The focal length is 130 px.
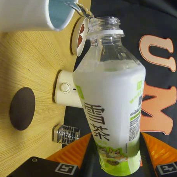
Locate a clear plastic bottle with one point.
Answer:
(112, 100)

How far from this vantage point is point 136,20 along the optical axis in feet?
2.484

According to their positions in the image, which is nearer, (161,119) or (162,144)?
(162,144)

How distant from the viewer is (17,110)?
0.223 m

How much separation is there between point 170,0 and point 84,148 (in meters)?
1.204

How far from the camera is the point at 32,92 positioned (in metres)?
0.281

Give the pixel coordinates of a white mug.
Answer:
[30, 3]

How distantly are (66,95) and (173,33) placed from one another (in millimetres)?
982

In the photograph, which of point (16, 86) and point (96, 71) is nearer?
point (96, 71)

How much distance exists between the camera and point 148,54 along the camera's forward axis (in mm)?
724

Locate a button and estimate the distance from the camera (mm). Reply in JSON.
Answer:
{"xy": [65, 88], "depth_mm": 404}

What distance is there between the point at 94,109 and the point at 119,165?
0.089 metres

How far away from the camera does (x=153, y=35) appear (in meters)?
0.750

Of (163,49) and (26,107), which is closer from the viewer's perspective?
(26,107)

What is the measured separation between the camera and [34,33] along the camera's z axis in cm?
24.0

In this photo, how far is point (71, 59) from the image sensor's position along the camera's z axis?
0.604 meters

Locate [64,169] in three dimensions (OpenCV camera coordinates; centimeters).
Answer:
(-2.2, 6.5, 7.2)

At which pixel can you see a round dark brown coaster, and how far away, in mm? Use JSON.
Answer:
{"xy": [22, 108], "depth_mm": 241}

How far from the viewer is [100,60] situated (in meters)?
0.081

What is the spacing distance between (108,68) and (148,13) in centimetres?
107.2

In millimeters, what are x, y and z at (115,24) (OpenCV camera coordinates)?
(18, -53, 80)
